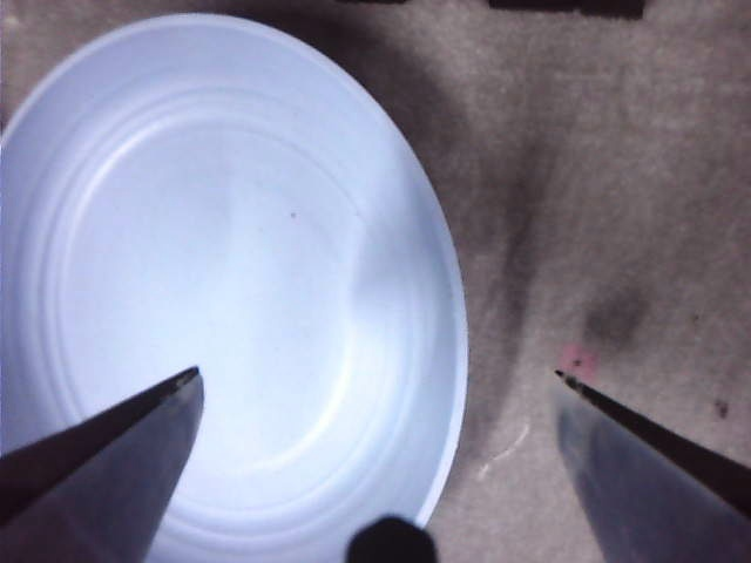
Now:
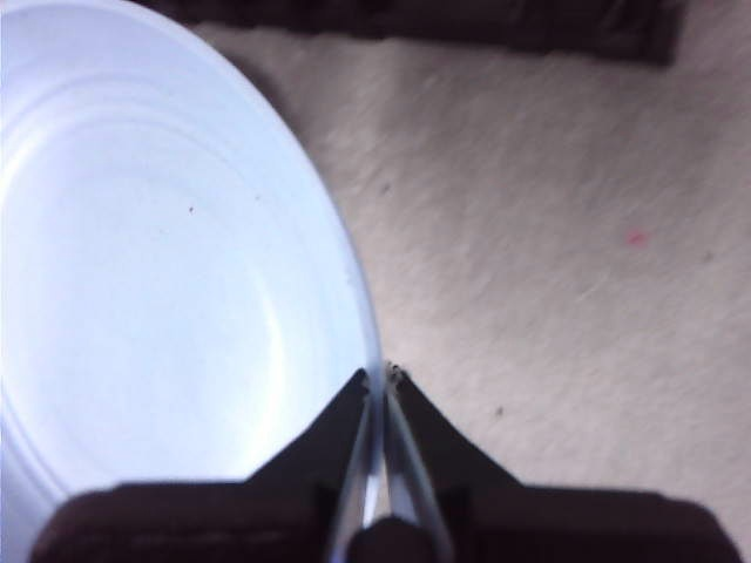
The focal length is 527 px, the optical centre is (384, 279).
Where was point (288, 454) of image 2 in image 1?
on the gripper
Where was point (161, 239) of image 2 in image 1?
out of view
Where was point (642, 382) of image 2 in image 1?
out of view
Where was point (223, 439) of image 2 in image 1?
out of view
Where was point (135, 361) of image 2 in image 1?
out of view
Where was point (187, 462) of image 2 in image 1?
out of view
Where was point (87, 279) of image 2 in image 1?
out of view
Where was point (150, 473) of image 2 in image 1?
out of view
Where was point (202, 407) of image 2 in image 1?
out of view
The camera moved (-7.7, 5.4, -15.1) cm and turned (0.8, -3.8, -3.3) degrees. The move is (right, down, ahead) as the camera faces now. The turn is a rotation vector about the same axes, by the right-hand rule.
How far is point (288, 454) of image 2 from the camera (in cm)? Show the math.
Same point in image 1: it moves with the camera, so can't triangulate
Estimated depth: about 8.8 cm
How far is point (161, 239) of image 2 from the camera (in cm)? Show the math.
Same point in image 1: out of view, so can't triangulate
Estimated depth: about 18.4 cm
